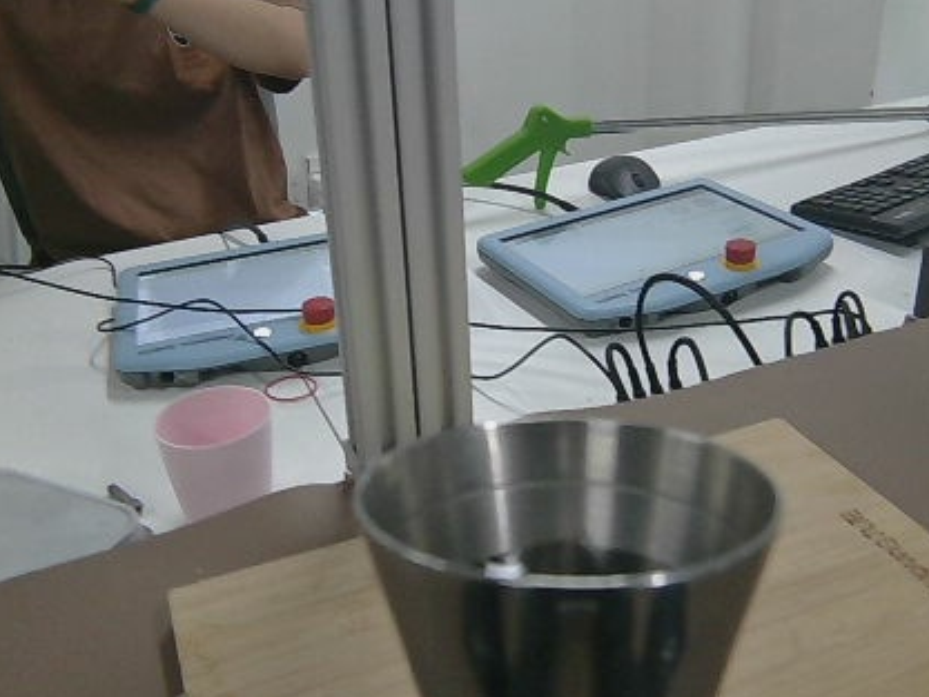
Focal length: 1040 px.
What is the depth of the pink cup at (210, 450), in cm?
63.7
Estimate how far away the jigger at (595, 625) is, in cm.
14.6
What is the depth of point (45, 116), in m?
1.328
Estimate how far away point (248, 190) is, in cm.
147.0
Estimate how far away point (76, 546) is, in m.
0.633
